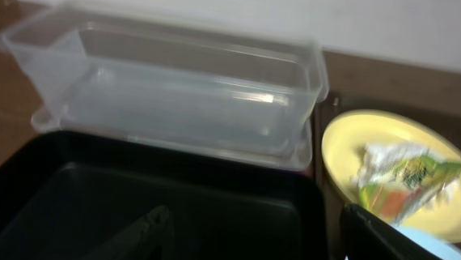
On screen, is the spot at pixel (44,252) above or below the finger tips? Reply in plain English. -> The spot at pixel (44,252) appears below the finger tips in the frame.
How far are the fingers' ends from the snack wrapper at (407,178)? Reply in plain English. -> approx 9.8 inches
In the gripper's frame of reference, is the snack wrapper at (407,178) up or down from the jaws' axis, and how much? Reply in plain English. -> It's 4.0 inches down.
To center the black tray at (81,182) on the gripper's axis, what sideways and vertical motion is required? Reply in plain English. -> Move the gripper 6.6 inches left and 3.5 inches down.
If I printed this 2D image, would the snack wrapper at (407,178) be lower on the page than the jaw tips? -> No.
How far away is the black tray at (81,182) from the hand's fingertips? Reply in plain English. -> I'd put it at 9.1 inches.
